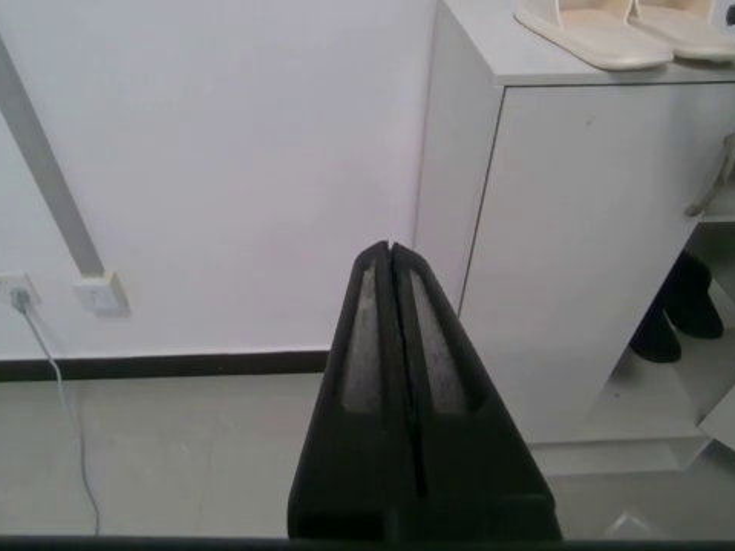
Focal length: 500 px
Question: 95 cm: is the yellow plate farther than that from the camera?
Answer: no yellow plate in view

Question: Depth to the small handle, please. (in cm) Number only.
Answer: 41.8

